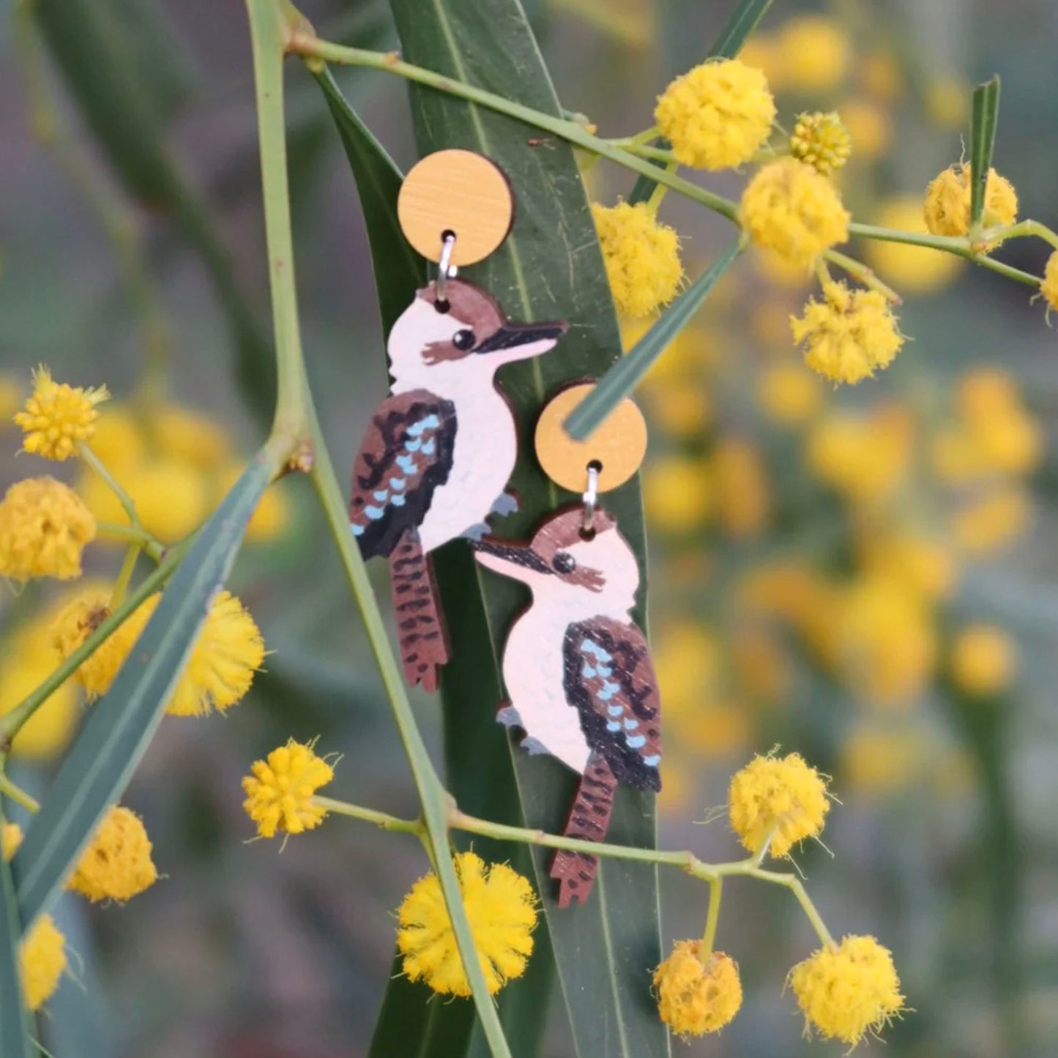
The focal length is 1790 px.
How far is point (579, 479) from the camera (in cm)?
19.1
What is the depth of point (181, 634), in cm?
16.3
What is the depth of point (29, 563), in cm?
16.9
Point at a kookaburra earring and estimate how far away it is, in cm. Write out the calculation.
Pixel: (442, 400)
Endpoints: (408, 684), (472, 154)
Span in the image = sqrt((472 - 408)^2 + (684 - 154)^2) = 534 px
Physical span ≈ 5.6 cm
Depth = focal length * physical span / span in the image = 1790 * 5.6 / 534 = 18.8 cm
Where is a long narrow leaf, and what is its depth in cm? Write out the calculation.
Pixel: (132, 706)
Endpoints: (21, 918), (266, 452)
Span in the image = sqrt((266 - 21)^2 + (918 - 452)^2) = 526 px
Physical span ≈ 4.7 cm
Depth = focal length * physical span / span in the image = 1790 * 4.7 / 526 = 16.0 cm
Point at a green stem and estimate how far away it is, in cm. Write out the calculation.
Pixel: (328, 489)
Endpoints: (247, 0), (498, 1052)
Span in the image = sqrt((498 - 247)^2 + (1052 - 0)^2) = 1082 px
Physical span ≈ 10.5 cm
Depth = focal length * physical span / span in the image = 1790 * 10.5 / 1082 = 17.4 cm
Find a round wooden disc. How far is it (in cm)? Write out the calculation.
Pixel: (455, 206)
Endpoints: (398, 195), (513, 217)
Span in the image = sqrt((513 - 398)^2 + (217 - 195)^2) = 117 px
Physical span ≈ 1.2 cm
Depth = focal length * physical span / span in the image = 1790 * 1.2 / 117 = 18.4 cm
